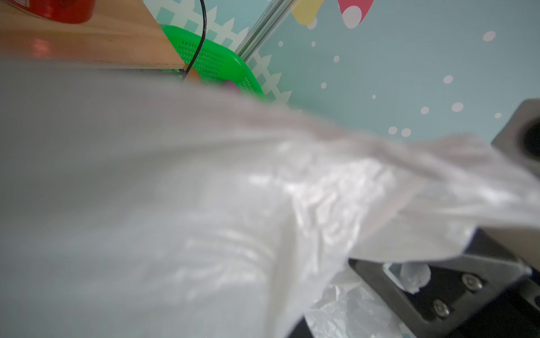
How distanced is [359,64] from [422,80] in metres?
0.137

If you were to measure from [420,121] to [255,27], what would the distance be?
48.3 cm

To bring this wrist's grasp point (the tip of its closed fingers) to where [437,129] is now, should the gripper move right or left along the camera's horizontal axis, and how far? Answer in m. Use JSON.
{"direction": "right", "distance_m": 0.361}

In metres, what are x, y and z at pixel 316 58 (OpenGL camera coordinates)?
(0.115, 0.262, -0.506)

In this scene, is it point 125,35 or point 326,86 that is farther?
point 326,86

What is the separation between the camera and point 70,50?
0.490 feet

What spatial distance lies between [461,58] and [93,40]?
58.0cm

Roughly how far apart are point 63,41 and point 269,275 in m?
0.223

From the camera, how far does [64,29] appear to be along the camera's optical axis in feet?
0.497

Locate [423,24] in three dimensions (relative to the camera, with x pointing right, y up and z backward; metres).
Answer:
(0.312, 0.269, -0.391)

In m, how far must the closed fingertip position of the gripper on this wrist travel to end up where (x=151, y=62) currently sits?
0.231

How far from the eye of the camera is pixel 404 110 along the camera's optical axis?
436 mm

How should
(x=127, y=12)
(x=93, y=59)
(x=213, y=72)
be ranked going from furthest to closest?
(x=213, y=72)
(x=127, y=12)
(x=93, y=59)

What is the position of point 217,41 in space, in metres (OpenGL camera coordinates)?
(-0.154, 0.311, -0.516)

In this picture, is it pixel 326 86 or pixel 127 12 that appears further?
pixel 326 86

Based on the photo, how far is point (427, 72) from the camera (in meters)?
0.403

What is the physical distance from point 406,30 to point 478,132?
9.75 inches

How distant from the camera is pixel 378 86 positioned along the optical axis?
450mm

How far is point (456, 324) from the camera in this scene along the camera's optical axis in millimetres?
99

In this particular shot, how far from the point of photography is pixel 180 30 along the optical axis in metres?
0.385

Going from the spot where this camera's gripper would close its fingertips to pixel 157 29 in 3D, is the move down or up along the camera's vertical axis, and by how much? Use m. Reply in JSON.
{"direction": "up", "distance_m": 0.205}

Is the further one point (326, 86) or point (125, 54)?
point (326, 86)

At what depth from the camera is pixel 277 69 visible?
1.854 feet

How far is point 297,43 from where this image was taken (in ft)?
1.710

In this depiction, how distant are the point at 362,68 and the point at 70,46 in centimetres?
50.6

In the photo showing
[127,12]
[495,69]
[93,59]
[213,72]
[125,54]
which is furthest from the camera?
[213,72]

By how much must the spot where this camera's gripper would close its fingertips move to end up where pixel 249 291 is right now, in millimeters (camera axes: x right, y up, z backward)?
(-11, -10, -2)
